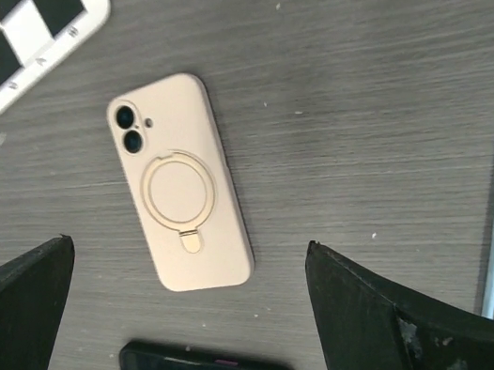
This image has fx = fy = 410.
A ruler laid along the cream phone case would read about 14.9 centimetres.
The distance from the camera to the cream phone case comes out to 28.5 centimetres.
